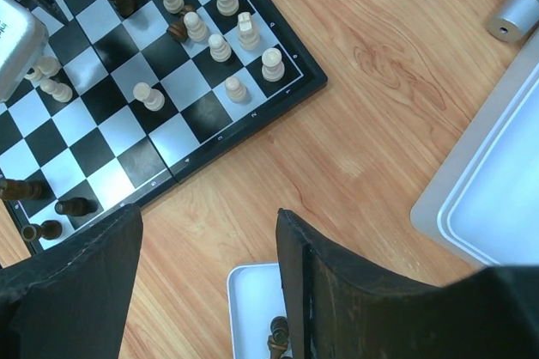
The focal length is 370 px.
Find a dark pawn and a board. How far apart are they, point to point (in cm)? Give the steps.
Dark pawn: at (34, 232), depth ≈ 27.9 cm
Board: at (111, 151), depth ≈ 30.5 cm
Difference in the image plane ≈ 8.1 cm
Depth difference = 30.5 - 27.9 = 2.6 cm
Total distance = √(difference in the image plane² + depth difference²) = √(8.1² + 2.6²) = 8.5 cm
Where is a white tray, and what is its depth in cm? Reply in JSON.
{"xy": [502, 207], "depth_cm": 26.6}
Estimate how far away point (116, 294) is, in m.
0.111
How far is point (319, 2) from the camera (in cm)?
30.0
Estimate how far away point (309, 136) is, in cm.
29.5
